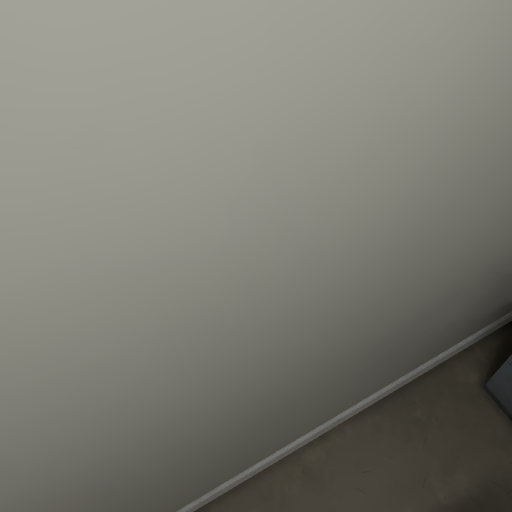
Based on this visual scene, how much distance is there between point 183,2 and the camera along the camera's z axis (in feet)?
1.224

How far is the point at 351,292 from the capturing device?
970 mm

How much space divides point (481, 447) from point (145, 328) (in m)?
1.607

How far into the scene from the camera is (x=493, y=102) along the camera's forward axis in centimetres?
69.5

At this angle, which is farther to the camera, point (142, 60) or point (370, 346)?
point (370, 346)

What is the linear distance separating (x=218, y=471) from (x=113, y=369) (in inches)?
39.14

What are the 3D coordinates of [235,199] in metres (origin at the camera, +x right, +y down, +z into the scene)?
(-0.027, -0.074, 0.580)

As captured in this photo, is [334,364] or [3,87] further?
[334,364]

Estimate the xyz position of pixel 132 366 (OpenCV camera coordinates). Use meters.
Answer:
(-0.214, 0.191, 0.764)

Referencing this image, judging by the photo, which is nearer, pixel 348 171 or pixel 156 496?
pixel 348 171

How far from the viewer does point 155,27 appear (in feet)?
1.238

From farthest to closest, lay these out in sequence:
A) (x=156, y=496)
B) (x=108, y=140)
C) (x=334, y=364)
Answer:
(x=156, y=496) → (x=334, y=364) → (x=108, y=140)

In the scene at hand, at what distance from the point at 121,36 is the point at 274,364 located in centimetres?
84.2

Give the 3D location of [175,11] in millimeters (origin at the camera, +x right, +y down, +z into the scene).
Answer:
(-68, -208, 375)

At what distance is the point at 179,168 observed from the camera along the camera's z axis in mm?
499

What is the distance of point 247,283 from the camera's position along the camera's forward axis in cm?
74.3

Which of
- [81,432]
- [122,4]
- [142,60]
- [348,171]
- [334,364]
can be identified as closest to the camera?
[122,4]

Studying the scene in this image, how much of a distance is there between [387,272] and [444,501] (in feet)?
3.878

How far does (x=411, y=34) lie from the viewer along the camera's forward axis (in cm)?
51.6

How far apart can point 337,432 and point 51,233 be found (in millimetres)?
1659

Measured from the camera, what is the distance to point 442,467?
1714 mm

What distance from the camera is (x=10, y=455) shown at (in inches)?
31.12

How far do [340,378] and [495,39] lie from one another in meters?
1.076
